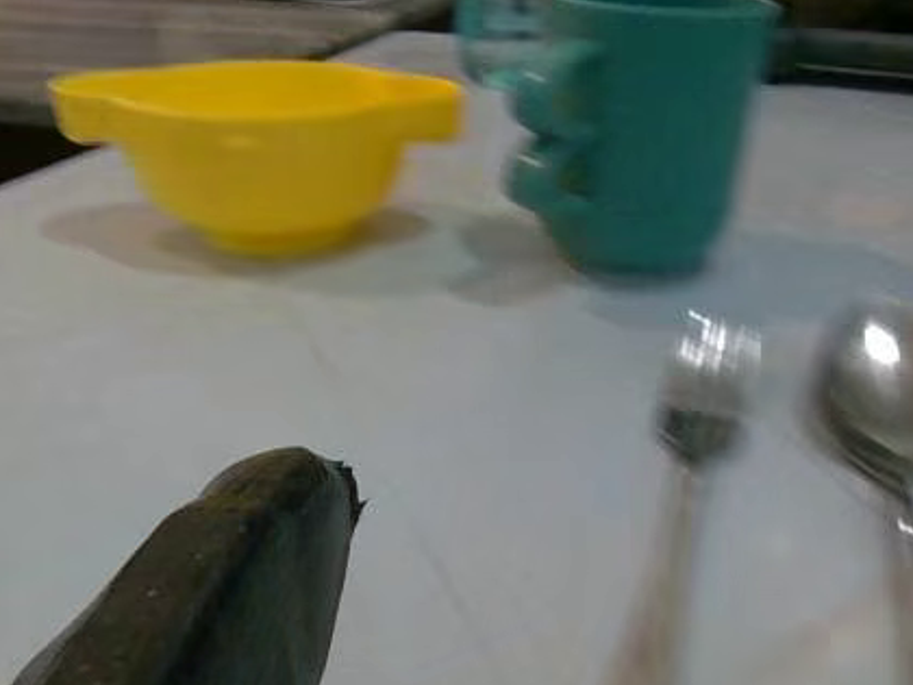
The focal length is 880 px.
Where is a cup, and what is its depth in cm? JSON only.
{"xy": [631, 98], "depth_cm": 28.4}
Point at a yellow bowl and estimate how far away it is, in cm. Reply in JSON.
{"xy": [270, 153], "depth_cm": 29.7}
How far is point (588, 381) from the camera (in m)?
0.26
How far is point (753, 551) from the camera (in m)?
0.20
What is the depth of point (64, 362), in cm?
25.5
